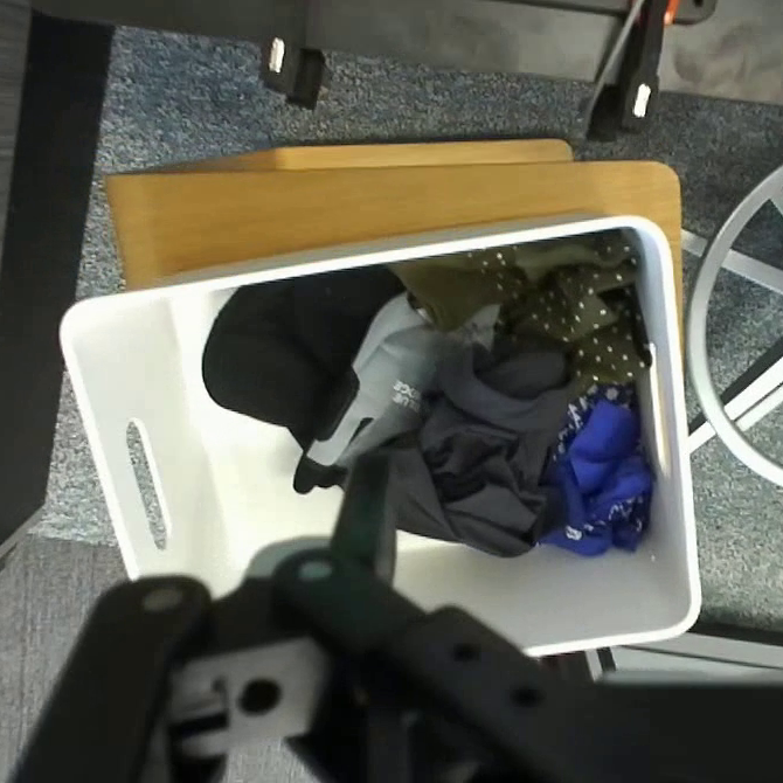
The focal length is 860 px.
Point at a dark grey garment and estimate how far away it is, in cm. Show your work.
Location: (470, 494)
Opposite edges: (468, 544), (490, 352)
Apparent span = √((490 − 468)² + (544 − 352)²) = 193 px
Real span ≈ 14.7 cm
Depth = focal length × real span ÷ apparent span = 860 × 14.7 ÷ 193 = 65.5 cm
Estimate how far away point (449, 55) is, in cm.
58.5
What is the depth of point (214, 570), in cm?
68.1
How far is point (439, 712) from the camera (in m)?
0.08
